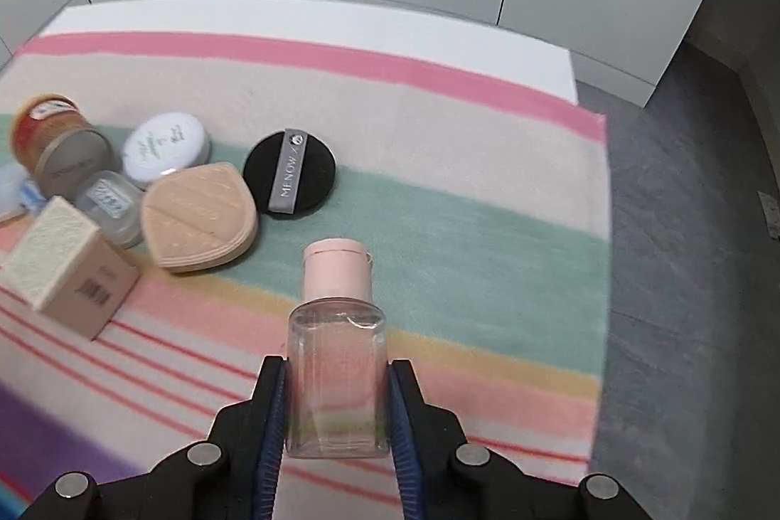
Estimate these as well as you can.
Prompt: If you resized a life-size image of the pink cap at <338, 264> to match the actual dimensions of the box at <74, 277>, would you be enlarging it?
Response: Yes.

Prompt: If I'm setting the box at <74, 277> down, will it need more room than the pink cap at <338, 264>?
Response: Yes.

